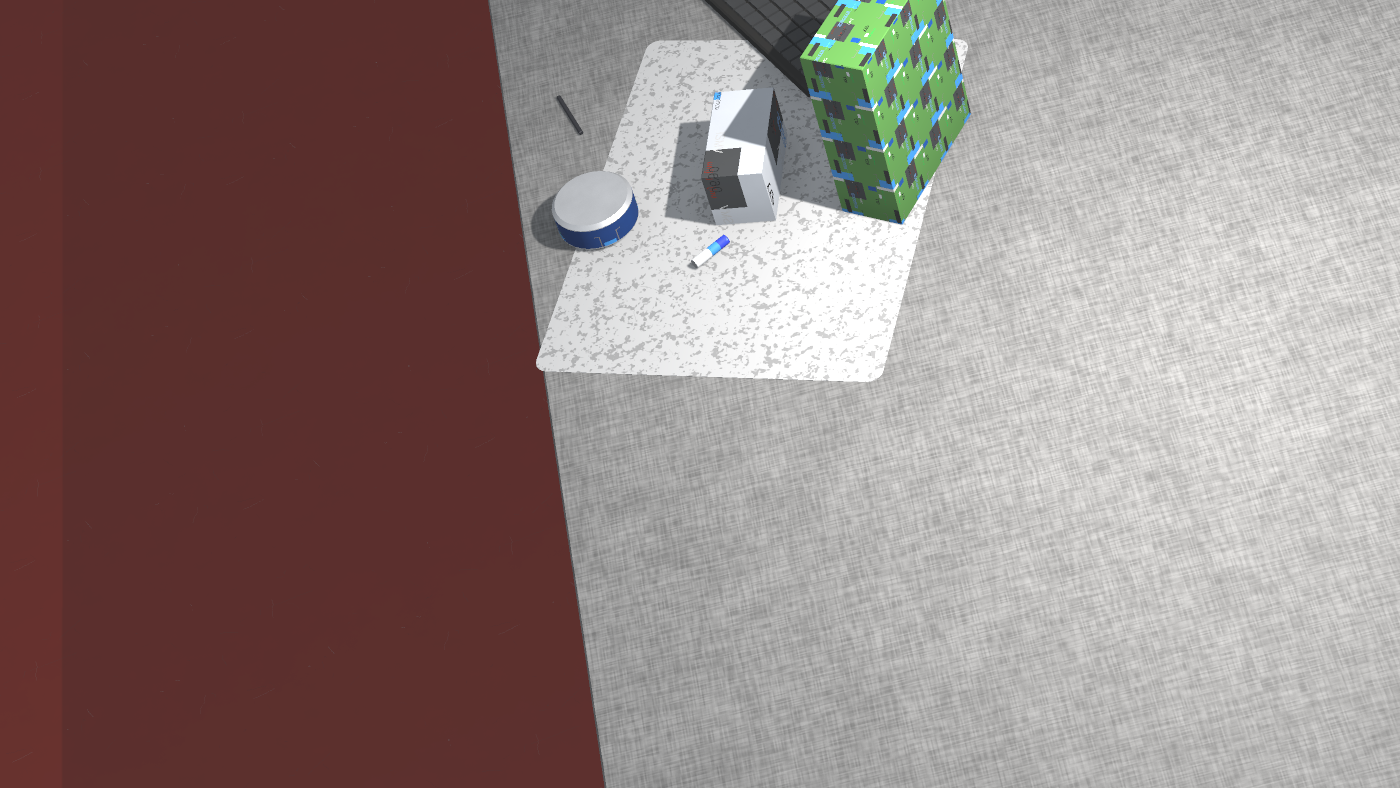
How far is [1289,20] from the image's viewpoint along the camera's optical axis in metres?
3.132

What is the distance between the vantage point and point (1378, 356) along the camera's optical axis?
9.246 feet

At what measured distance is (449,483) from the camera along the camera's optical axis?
424.5 cm

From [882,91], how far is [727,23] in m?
0.410

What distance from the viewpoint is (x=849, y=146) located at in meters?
3.011

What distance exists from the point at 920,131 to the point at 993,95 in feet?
0.465

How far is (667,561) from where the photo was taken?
285.3 centimetres

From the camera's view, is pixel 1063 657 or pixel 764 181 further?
pixel 764 181

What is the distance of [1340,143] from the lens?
3003 millimetres

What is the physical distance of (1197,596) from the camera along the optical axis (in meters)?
2.689

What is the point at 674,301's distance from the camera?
10.074 ft

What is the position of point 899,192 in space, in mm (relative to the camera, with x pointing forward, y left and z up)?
(3044, -197, 199)

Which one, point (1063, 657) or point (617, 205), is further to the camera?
point (617, 205)

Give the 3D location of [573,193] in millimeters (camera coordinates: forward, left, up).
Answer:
(3155, 129, 205)

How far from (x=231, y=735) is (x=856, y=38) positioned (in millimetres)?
1552

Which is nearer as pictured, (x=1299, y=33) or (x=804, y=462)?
(x=804, y=462)

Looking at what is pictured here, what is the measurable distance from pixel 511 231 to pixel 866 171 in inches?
62.26
